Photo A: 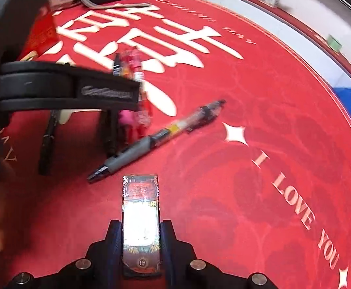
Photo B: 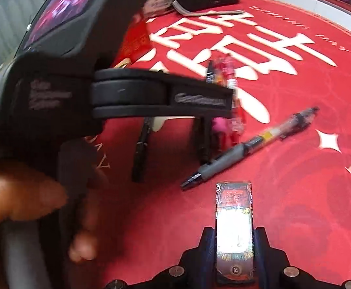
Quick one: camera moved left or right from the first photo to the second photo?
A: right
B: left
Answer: B
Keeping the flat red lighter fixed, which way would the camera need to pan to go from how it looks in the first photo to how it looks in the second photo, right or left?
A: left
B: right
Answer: A
